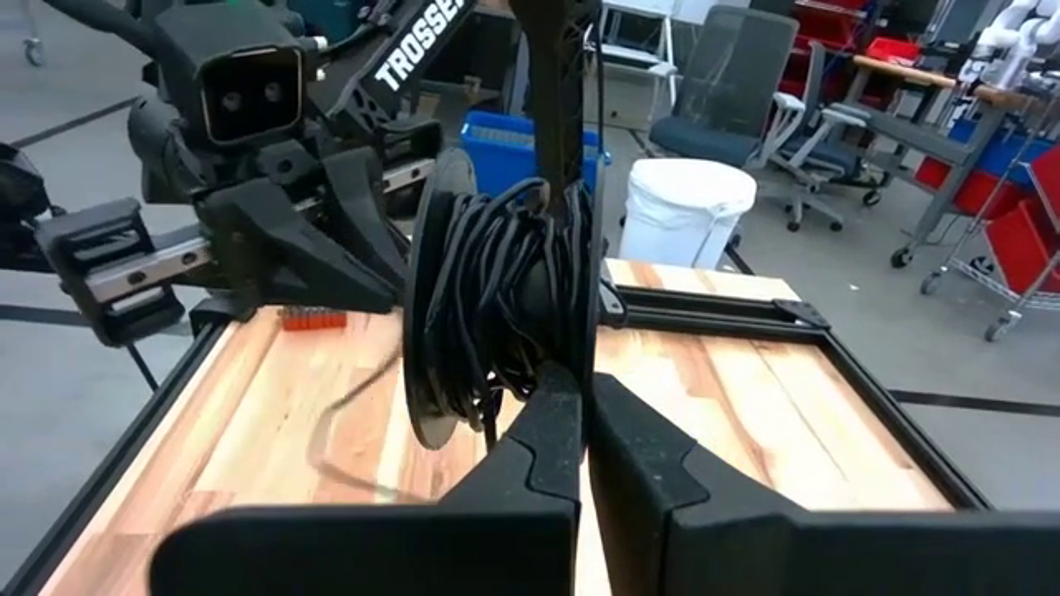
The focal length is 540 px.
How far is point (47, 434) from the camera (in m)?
1.29
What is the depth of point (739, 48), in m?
2.72
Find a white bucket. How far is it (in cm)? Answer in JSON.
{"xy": [689, 199], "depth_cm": 168.8}
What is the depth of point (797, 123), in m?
2.90
